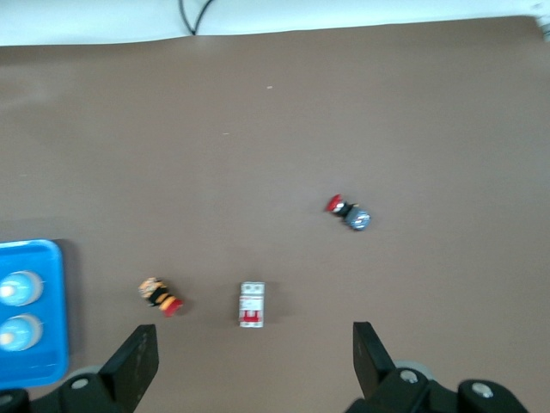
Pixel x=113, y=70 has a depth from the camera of 66.1 cm.
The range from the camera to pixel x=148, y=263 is 63.8 cm.
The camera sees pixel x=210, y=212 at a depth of 64.5 cm.
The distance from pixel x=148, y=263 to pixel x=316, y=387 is 39.8 cm.
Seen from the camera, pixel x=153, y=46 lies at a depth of 66.5 cm.
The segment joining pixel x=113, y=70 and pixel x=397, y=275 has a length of 69.1 cm.
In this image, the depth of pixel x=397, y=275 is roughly 64.0 cm.
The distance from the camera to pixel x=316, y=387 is 62.6 cm.
